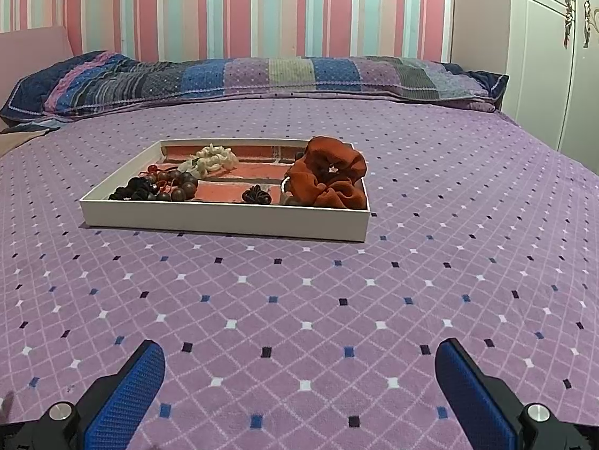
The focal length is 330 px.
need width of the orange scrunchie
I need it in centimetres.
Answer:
My estimate is 8.0 cm.
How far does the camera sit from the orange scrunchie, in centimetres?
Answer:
That's 31.5 cm.
